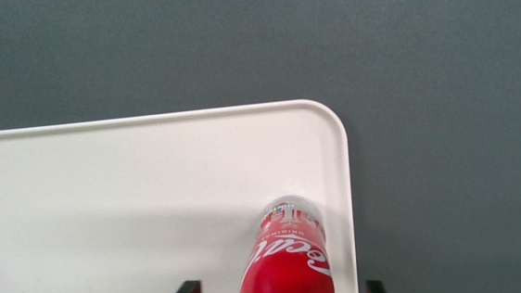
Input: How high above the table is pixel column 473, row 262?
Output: 0.0 centimeters
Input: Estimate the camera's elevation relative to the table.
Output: 27.9 centimeters
